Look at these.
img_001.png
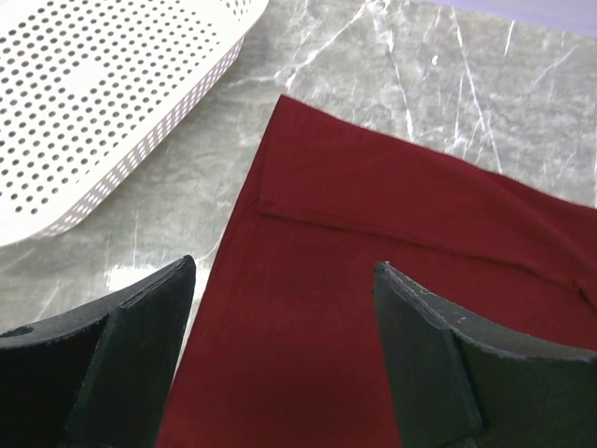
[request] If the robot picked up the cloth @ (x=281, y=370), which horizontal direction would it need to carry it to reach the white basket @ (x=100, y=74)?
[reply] left
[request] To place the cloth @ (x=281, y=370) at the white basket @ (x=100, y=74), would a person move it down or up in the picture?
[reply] up
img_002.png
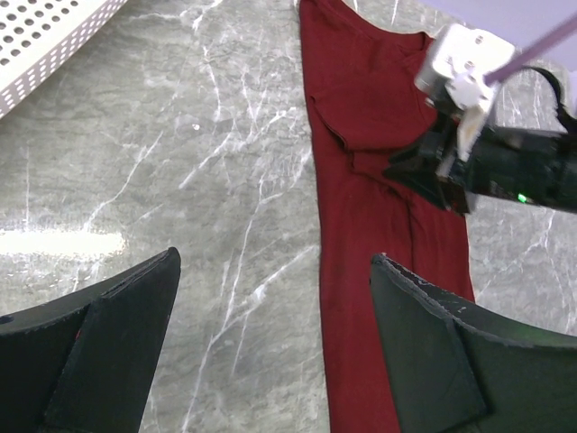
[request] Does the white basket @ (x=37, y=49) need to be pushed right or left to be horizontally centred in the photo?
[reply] right
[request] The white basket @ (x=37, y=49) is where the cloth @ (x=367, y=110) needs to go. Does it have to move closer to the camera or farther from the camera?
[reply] closer
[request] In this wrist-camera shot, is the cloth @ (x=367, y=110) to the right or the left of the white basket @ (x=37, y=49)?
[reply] right
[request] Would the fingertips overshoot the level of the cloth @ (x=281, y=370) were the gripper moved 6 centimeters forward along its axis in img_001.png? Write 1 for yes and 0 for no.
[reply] 1
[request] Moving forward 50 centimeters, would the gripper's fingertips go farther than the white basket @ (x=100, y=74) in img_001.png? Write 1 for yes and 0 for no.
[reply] 1
